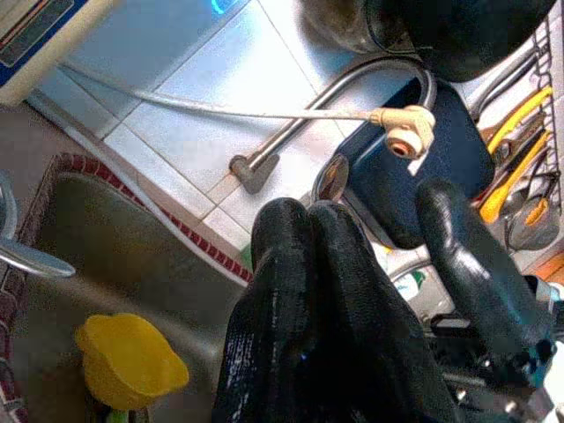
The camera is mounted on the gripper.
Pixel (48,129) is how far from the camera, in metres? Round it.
0.36 metres.
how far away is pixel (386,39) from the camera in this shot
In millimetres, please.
430 millimetres.
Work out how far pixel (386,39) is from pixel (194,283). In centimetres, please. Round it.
42 centimetres.
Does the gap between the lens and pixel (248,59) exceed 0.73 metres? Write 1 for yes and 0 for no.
0
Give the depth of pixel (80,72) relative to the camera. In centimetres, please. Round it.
41 centimetres.
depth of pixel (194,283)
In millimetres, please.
527 millimetres.
